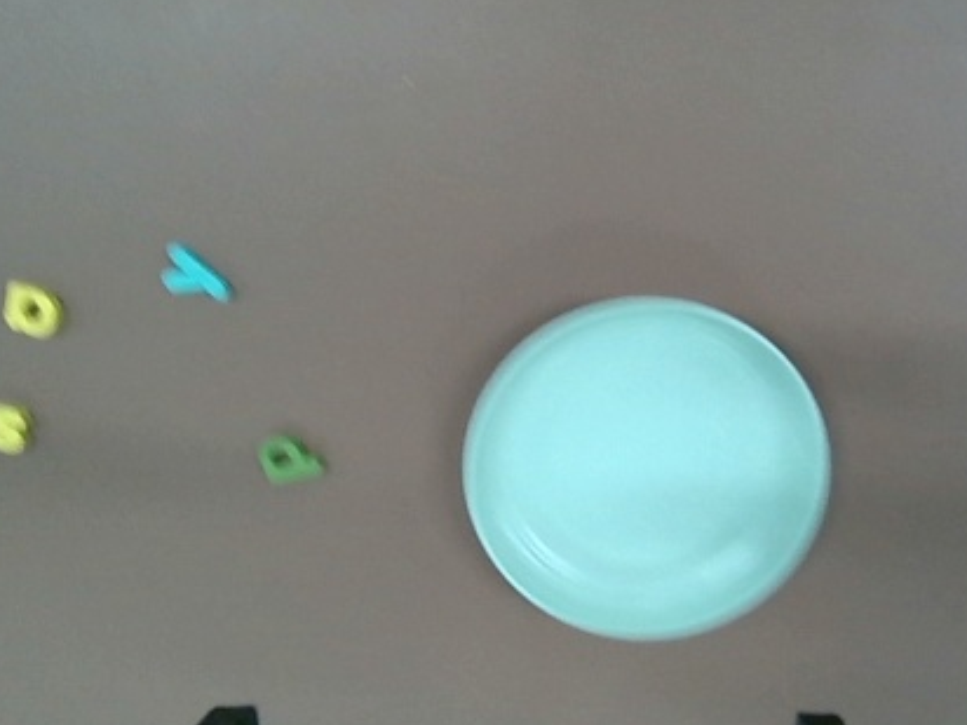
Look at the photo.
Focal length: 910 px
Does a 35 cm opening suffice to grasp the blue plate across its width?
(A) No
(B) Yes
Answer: B
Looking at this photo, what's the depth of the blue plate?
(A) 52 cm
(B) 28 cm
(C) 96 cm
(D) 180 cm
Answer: A
